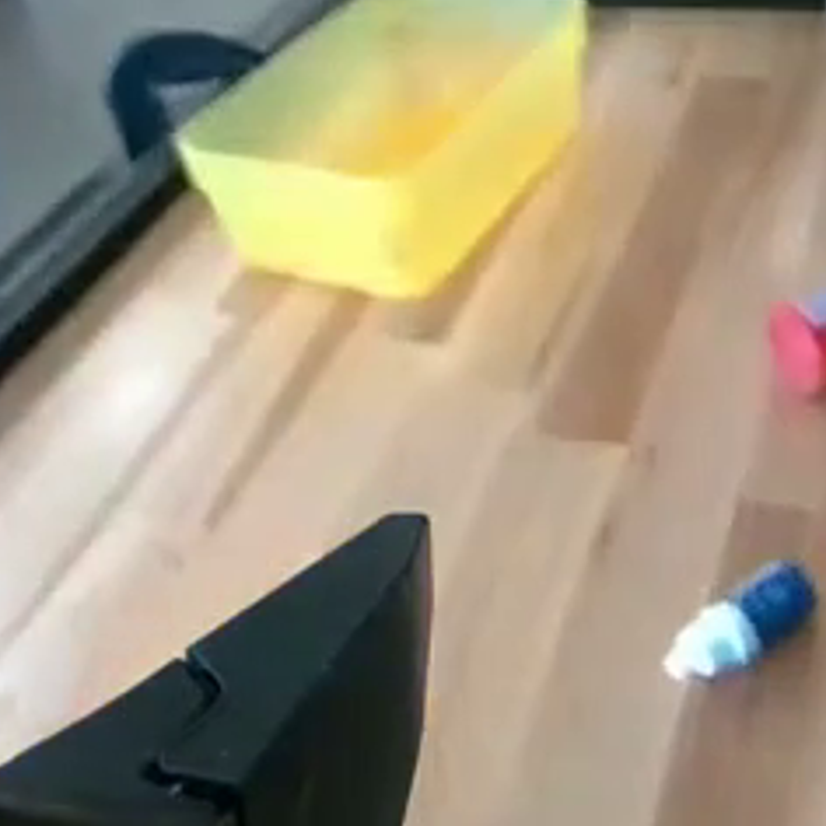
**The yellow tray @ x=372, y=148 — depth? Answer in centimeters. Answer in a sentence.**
It's roughly 61.4 centimeters from the lens.

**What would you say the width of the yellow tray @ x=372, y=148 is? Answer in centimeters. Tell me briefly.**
About 21.2 centimeters.

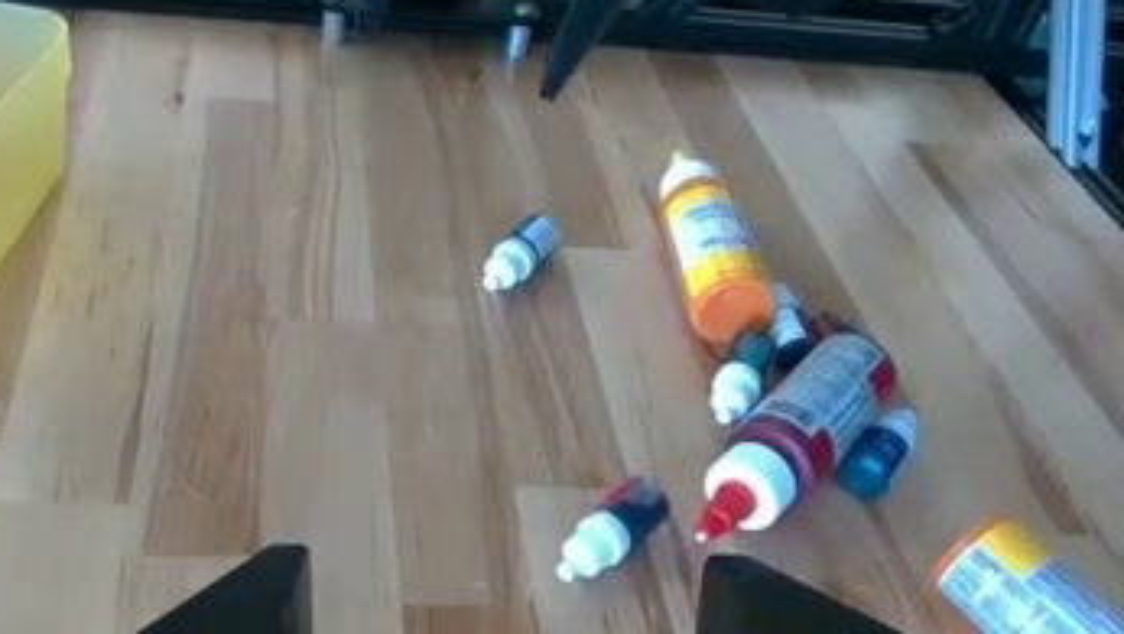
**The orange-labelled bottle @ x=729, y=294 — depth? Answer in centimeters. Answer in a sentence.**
It's roughly 43.6 centimeters from the lens.

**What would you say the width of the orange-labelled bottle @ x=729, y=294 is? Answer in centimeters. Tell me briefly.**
About 3.4 centimeters.

